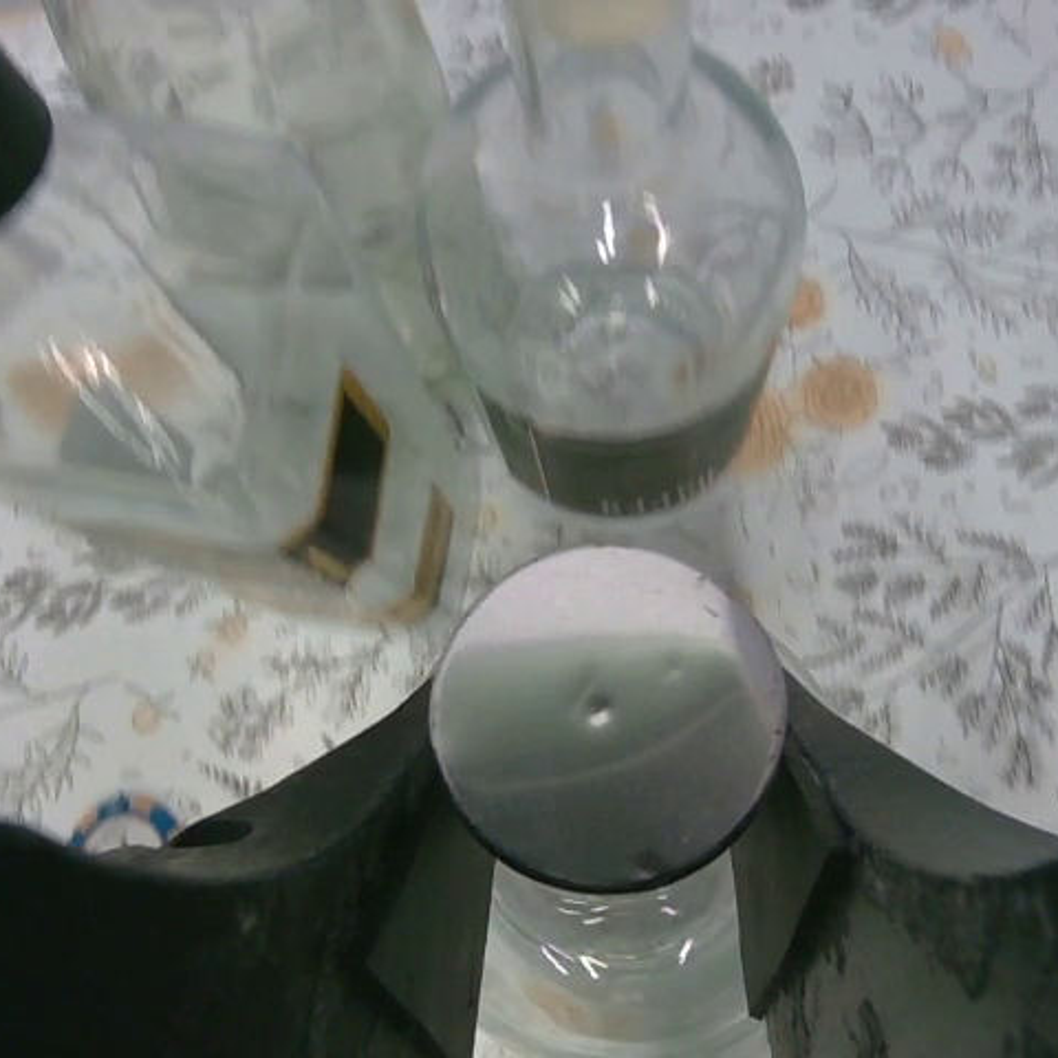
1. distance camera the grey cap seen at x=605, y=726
10.0 centimeters, roughly.
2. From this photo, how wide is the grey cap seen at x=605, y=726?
About 3.7 centimeters, judging by the image.
